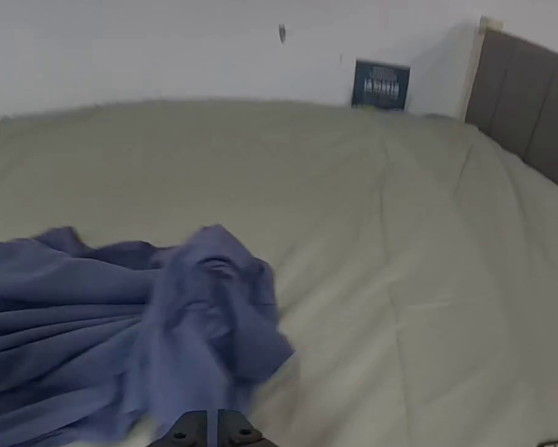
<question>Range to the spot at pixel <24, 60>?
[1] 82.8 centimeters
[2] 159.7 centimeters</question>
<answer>[1] 82.8 centimeters</answer>
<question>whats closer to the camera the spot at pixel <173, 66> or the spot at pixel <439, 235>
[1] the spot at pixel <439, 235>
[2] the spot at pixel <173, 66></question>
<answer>[1] the spot at pixel <439, 235></answer>
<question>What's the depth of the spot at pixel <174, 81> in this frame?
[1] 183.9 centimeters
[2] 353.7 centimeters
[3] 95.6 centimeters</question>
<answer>[3] 95.6 centimeters</answer>
